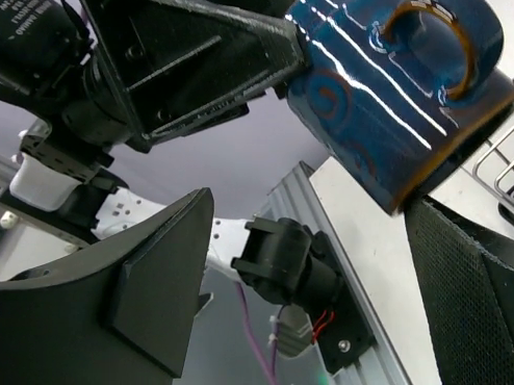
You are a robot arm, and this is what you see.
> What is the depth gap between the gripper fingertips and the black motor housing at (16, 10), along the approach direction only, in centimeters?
Approximately 12.3 centimeters.
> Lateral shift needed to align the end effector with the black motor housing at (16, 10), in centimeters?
Left: 16.7 centimeters.
